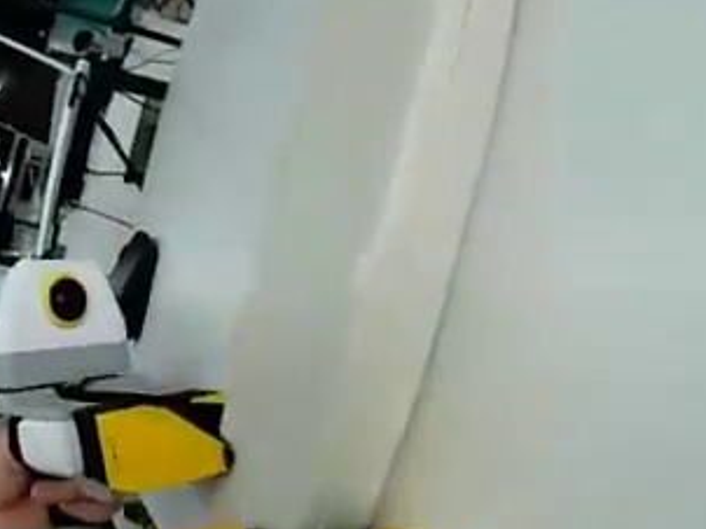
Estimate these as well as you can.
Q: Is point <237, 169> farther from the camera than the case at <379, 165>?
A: Yes
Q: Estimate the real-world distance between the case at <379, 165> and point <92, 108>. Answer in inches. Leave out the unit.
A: 25.5
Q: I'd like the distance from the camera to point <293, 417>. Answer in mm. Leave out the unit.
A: 118
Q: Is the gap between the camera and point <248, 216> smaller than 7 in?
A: No
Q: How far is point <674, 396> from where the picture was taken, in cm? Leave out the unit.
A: 7.3
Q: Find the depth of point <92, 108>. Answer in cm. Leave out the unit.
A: 60.3
